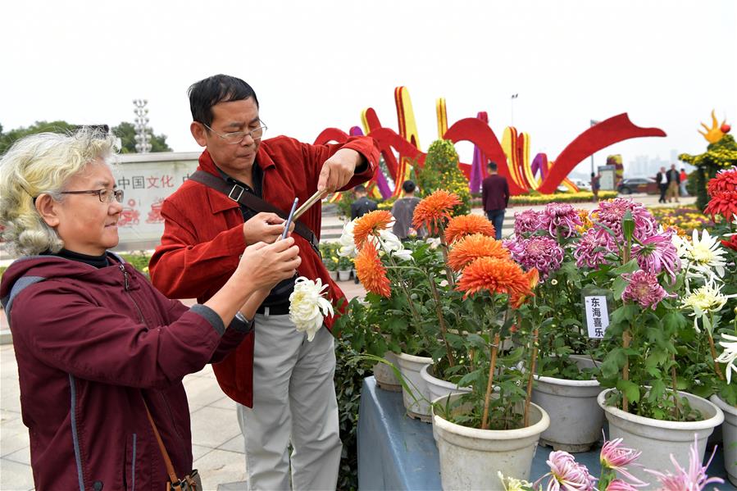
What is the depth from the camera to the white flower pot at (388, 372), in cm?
184.4
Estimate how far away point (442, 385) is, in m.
1.353
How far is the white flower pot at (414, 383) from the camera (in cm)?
160.1
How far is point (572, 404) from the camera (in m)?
1.284
